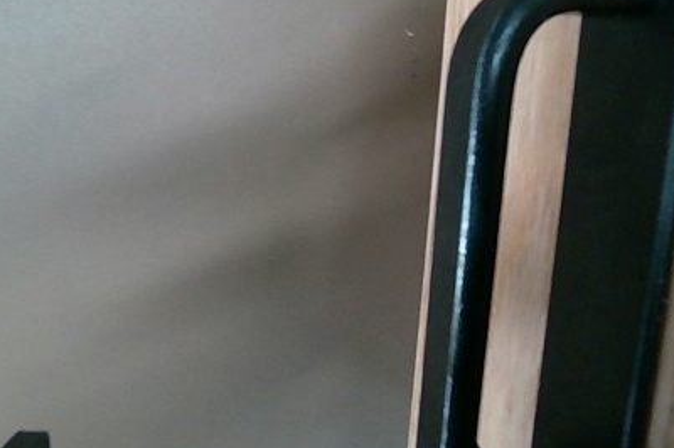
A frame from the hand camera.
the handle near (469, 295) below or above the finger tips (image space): Above.
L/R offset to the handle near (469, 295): Right: 4.0 cm.
